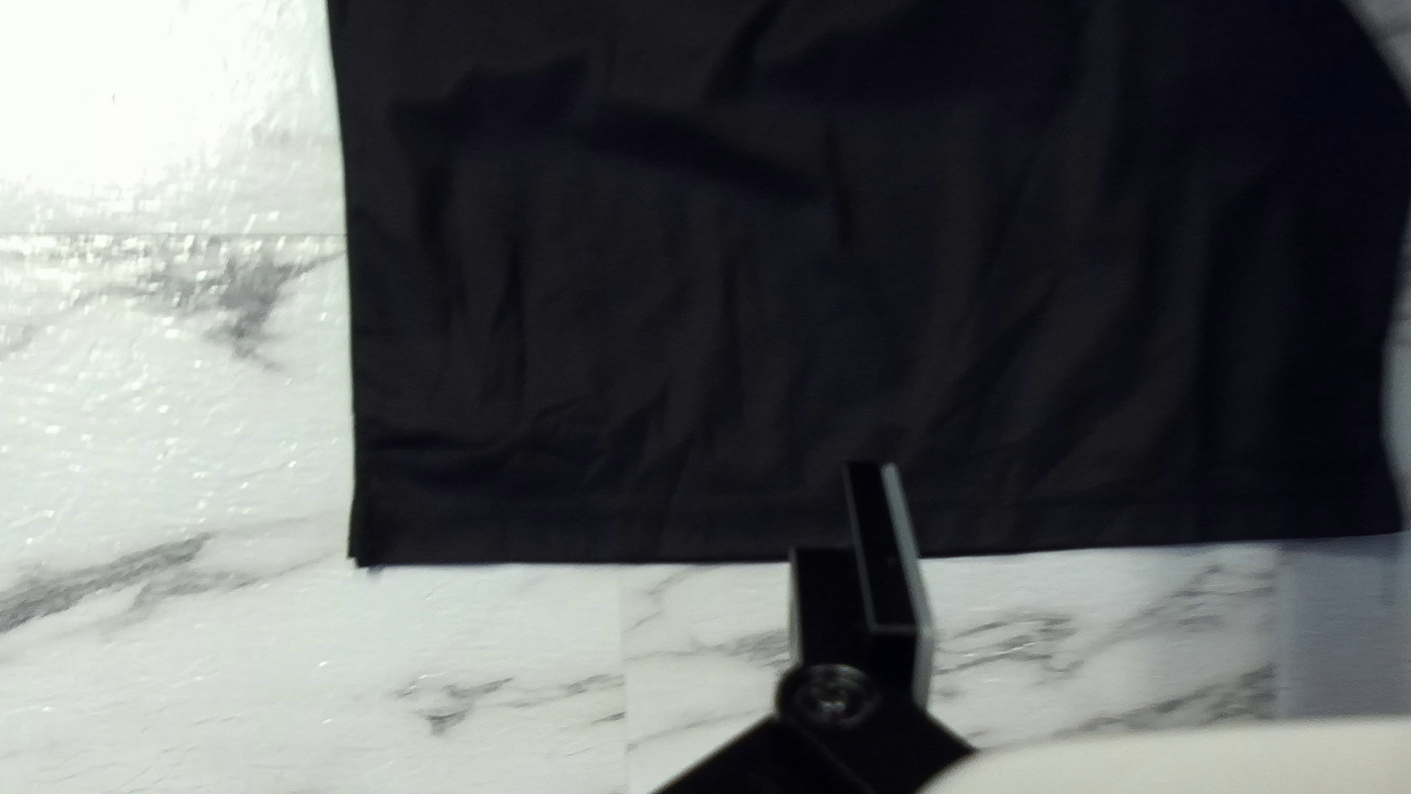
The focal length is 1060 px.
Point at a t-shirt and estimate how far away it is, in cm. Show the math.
Position in the image: (928, 202)
Endpoints: (349, 250), (1399, 237)
Size in pixels = √((1399 − 349)² + (250 − 237)²) = 1050 px
True size ≈ 46.8 cm
Depth = focal length × true size / size in pixels = 1060 × 46.8 / 1050 = 47.2 cm
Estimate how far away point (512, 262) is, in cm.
44.1
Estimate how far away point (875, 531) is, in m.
0.129
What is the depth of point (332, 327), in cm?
43.6
